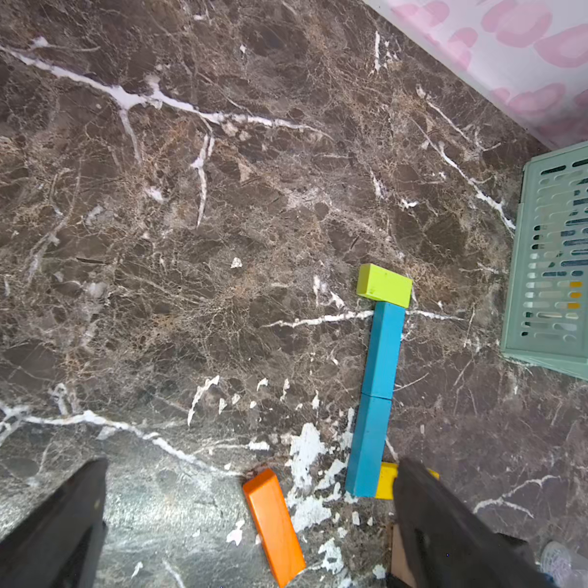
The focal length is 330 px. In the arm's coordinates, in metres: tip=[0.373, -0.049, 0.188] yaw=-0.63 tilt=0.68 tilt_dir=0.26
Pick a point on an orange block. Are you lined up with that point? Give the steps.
Orange block: pixel (273, 525)
Where the gripper would land if lowered vertically: (146, 374)
Gap right in the picture ≈ 0.104 m
Gap up in the picture ≈ -0.128 m
Picture right, in the arm's axes = (cos(yaw), sin(yaw)) = (cos(-0.63), sin(-0.63)) = (0.808, -0.589)
Picture up, in the arm's axes = (-sin(yaw), cos(yaw)) = (0.589, 0.808)
Move = gap right · picture right + gap up · picture up = 0.104 · (0.808, -0.589) + (-0.128) · (0.589, 0.808) = (0.009, -0.165) m
Goal = tip + move = (0.373, -0.049) + (0.009, -0.165) = (0.382, -0.214) m
Distance to move = √(0.009² + (-0.165)²) = 0.165 m
Lined up (within 0.02 m)? 0.165 ≥ 0.02, so no
